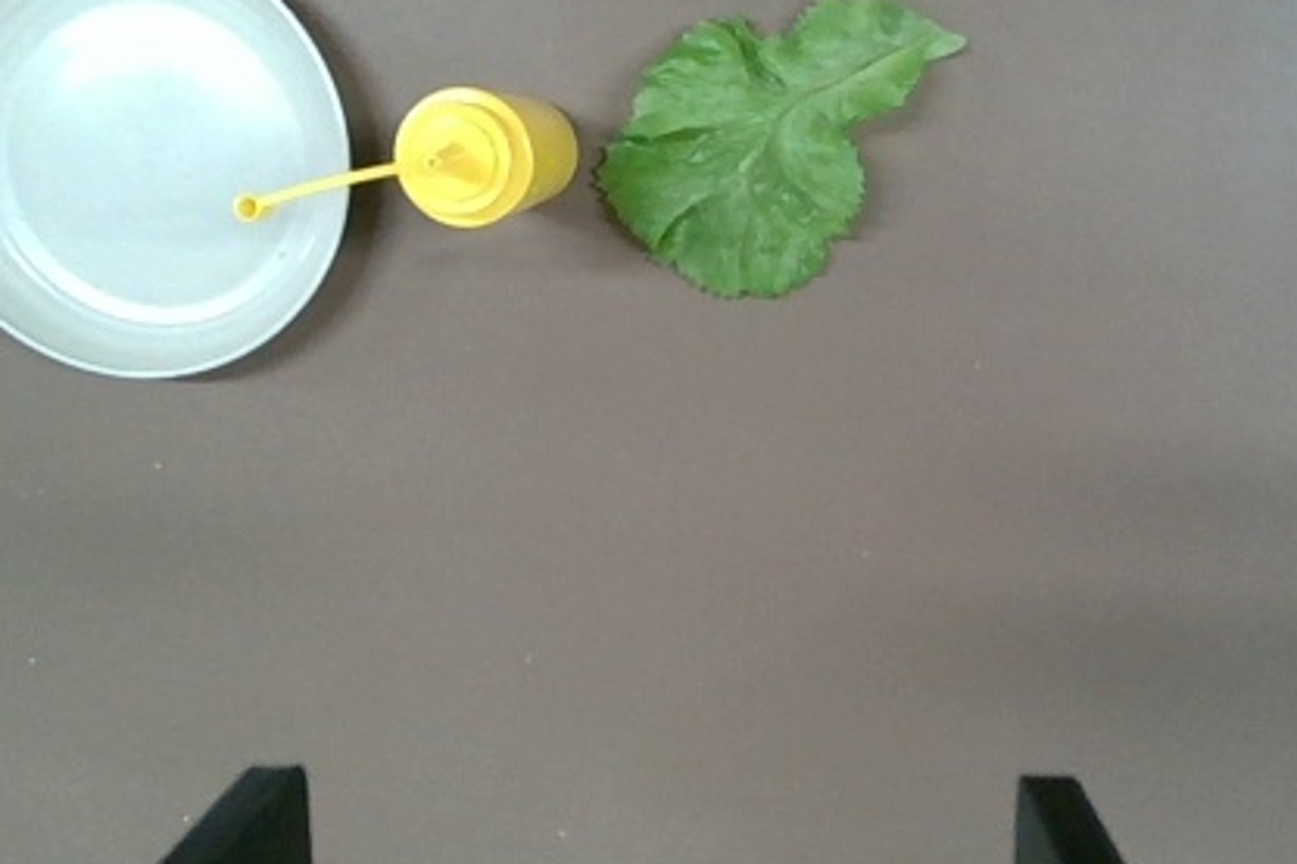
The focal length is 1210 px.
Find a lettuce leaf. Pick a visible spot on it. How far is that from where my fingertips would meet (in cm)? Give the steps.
Where the fingertips would meet: at (673, 803), depth: about 16.4 cm
Lettuce leaf: at (734, 169), depth: about 54.0 cm
Forward = object depth - fingertip depth = 54.0 - 16.4 = 37.6 cm
Right of the fingertips: about 0.2 cm
Down from the fingertips: about -14.7 cm
Total distance = sqrt(forward^2 + right^2 + down^2) = sqrt(37.6^2 + 0.2^2 + (-14.7)^2) = 40.4 cm
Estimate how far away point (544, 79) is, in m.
0.548
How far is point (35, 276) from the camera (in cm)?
55.3
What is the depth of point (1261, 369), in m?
0.572
